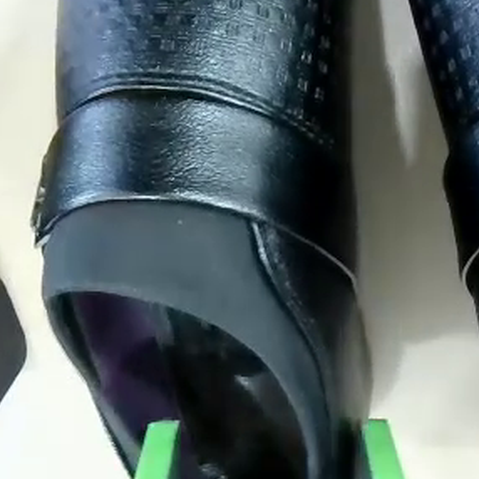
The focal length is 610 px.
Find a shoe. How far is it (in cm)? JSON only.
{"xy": [196, 206], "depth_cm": 11.2}
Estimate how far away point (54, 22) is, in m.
0.190
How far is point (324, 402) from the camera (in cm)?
11.6
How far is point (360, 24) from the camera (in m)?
0.164
